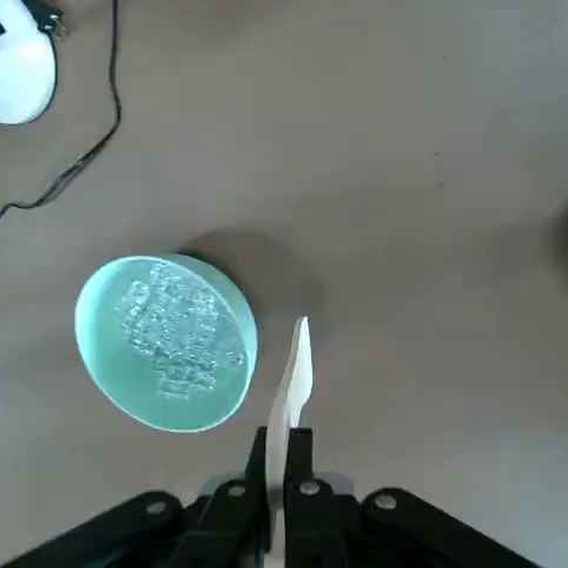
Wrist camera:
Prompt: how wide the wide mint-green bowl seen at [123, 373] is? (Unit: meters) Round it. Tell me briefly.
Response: In reality, the wide mint-green bowl seen at [123, 373] is 0.19 m wide.

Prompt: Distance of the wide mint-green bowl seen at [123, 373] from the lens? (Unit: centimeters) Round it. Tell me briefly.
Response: The distance from the camera to the wide mint-green bowl seen at [123, 373] is 52 cm.

